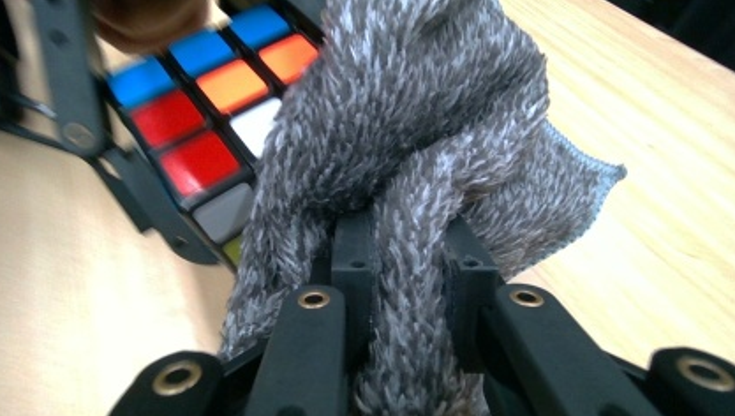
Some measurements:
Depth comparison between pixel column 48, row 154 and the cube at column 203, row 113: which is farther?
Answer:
Pixel column 48, row 154.
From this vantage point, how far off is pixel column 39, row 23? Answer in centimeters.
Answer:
About 8.9 cm.
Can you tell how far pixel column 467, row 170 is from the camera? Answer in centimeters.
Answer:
About 8.5 cm.
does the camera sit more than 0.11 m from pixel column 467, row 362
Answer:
No.
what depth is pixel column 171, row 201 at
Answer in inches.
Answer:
About 4.2 in.
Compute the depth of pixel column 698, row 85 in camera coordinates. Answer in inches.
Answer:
About 14.1 in.
